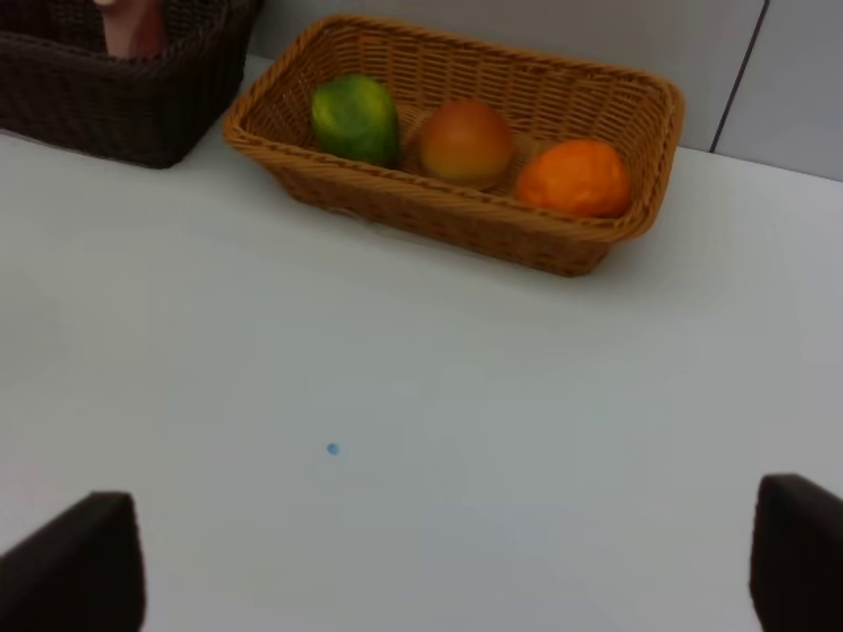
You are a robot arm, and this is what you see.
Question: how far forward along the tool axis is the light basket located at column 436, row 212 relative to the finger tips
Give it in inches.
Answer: 15.8 inches

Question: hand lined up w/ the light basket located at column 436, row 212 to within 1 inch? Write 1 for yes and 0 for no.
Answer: 0

